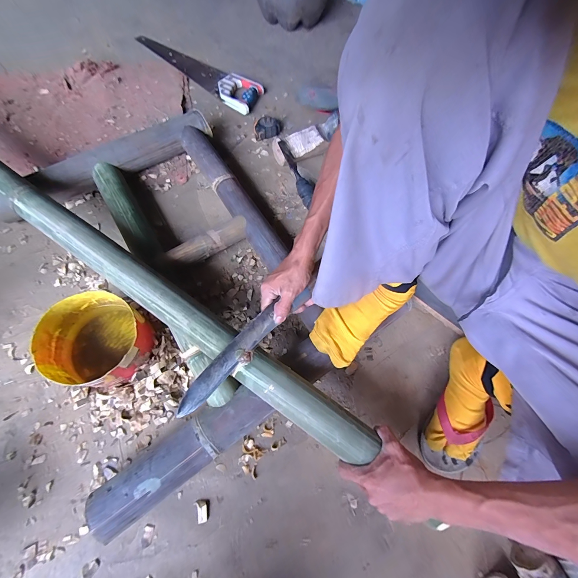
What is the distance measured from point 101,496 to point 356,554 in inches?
15.20

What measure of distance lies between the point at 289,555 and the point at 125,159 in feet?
2.666

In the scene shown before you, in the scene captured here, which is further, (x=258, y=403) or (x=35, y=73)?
(x=35, y=73)

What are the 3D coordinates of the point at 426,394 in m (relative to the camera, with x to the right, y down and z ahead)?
(0.265, 0.203, 0.538)

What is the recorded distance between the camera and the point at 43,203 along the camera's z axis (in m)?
0.500

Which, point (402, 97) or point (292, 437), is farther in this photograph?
point (292, 437)

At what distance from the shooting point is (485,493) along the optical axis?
0.293 m

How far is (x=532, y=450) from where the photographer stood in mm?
373

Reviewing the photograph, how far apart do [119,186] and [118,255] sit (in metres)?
0.232

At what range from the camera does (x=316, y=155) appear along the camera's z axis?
715 mm

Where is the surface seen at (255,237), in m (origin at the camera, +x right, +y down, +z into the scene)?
(-0.068, -0.106, 0.571)

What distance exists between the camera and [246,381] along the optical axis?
0.420m

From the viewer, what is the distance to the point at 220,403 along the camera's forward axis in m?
0.452

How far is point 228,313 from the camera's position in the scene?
0.571m

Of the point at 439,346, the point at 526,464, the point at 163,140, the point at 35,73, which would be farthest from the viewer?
the point at 35,73

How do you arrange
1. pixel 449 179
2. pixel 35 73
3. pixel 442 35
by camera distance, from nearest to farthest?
pixel 442 35 → pixel 449 179 → pixel 35 73

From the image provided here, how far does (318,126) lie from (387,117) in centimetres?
63.3

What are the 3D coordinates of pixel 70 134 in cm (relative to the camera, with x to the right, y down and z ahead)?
(-55.7, -39.5, 71.5)

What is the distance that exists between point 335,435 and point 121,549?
0.360m

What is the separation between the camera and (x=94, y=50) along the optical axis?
0.869 meters

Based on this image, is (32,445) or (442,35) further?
(32,445)

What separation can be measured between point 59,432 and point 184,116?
685 mm

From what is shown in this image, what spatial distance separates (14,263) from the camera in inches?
22.94
